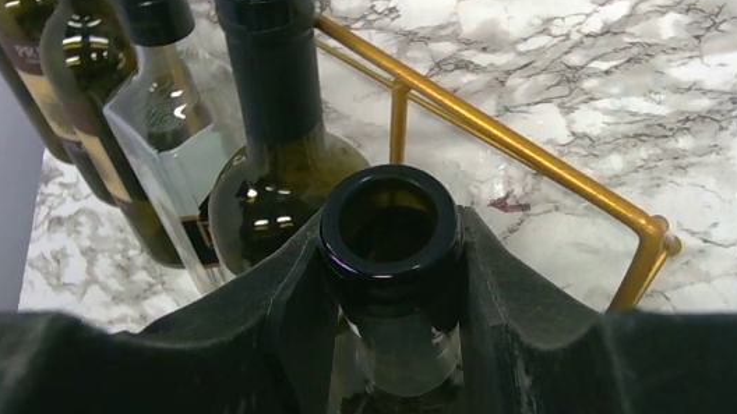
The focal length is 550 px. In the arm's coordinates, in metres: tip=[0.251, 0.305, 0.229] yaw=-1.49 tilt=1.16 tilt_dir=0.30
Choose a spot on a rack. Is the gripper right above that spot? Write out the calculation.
Rack: at (641, 220)
Where the gripper would land: (403, 223)
Offset right in the image ≈ 0.061 m
Offset up in the image ≈ -0.004 m
Image right, in the arm's axes = (cos(yaw), sin(yaw)) = (cos(-1.49), sin(-1.49)) = (0.081, -0.997)
Image up, in the arm's axes = (-sin(yaw), cos(yaw)) = (0.997, 0.081)
Move = offset right × image right + offset up × image up = 0.061 × (0.081, -0.997) + (-0.004) × (0.997, 0.081) = (0.001, -0.061) m
Target = tip + move = (0.251, 0.305) + (0.001, -0.061) = (0.252, 0.244) m
Length of the move = √(0.001² + (-0.061)²) = 0.061 m
Lined up (within 0.02 m)? 0.061 ≥ 0.02, so no
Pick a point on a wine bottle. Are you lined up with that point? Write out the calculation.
Wine bottle: at (278, 179)
Where the gripper would land: (403, 223)
Offset right in the image ≈ -0.068 m
Offset up in the image ≈ 0.023 m
Image right, in the arm's axes = (cos(yaw), sin(yaw)) = (cos(-1.49), sin(-1.49)) = (0.081, -0.997)
Image up, in the arm's axes = (-sin(yaw), cos(yaw)) = (0.997, 0.081)
Move = offset right × image right + offset up × image up = -0.068 × (0.081, -0.997) + 0.023 × (0.997, 0.081) = (0.017, 0.070) m
Target = tip + move = (0.251, 0.305) + (0.017, 0.070) = (0.268, 0.375) m
Length of the move = √(0.017² + 0.070²) = 0.072 m
Lined up (within 0.02 m)? 0.072 ≥ 0.02, so no
